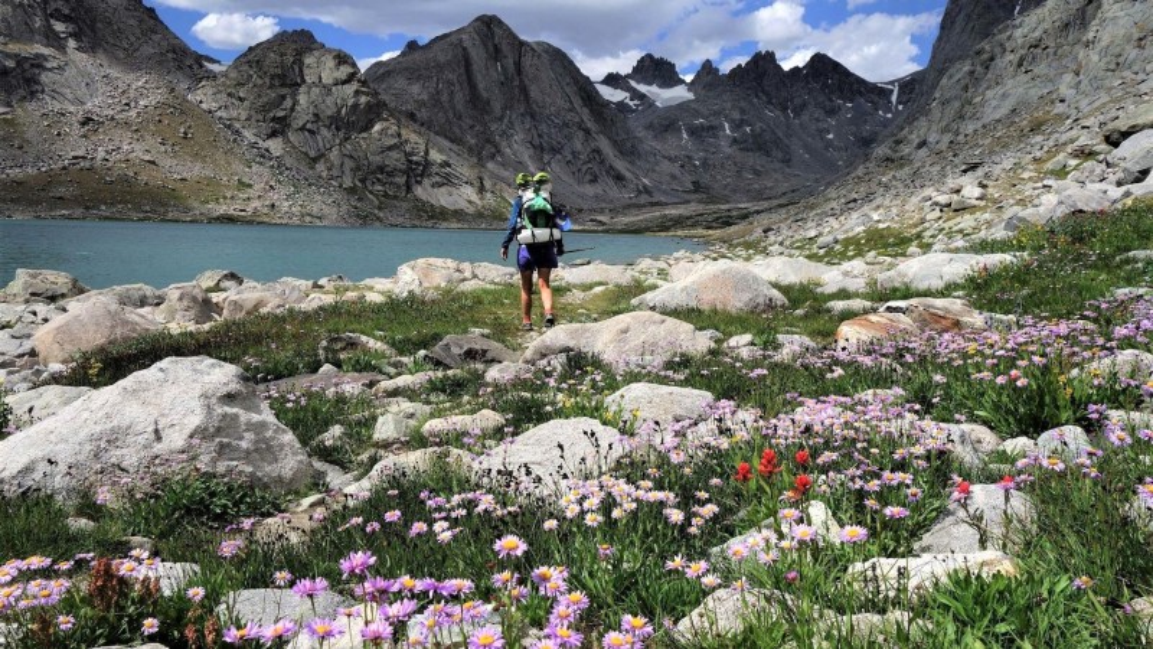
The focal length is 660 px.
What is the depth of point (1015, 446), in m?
4.79
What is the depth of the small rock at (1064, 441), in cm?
445.3
